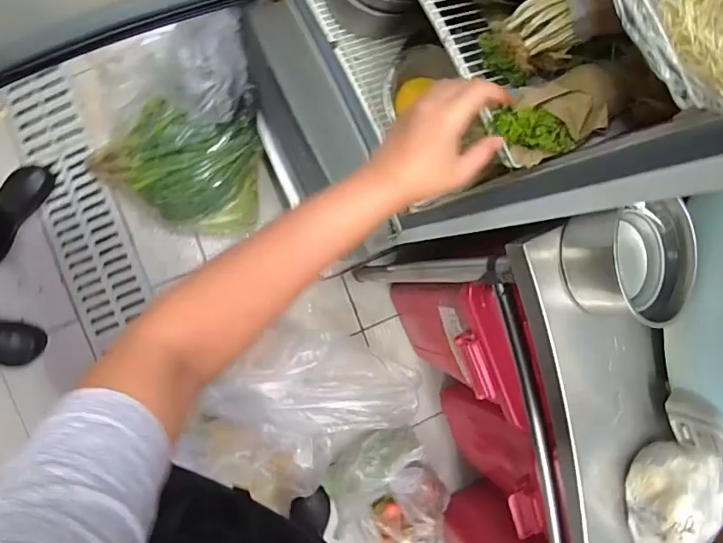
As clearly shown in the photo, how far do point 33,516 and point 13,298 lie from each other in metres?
1.175

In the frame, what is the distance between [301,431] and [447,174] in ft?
2.741

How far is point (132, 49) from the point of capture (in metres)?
1.063

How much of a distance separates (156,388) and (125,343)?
0.034m

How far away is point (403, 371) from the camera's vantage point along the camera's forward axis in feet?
3.880

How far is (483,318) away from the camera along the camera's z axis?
2.749 feet

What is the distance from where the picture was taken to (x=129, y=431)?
240 mm

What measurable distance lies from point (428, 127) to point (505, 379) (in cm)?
54.2

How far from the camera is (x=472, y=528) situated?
1196 millimetres

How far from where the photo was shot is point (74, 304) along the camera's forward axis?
114.5 cm

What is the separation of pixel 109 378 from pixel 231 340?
0.084m

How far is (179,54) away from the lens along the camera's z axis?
2.894 feet

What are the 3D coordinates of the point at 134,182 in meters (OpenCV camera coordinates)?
(-0.472, -0.194, 1.028)

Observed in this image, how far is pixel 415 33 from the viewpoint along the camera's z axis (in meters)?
0.818

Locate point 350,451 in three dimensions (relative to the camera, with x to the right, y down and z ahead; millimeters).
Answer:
(-17, 443, 1255)

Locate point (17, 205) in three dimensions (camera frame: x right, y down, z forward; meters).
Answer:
(-0.814, -0.171, 1.062)

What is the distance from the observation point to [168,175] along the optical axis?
3.270 feet
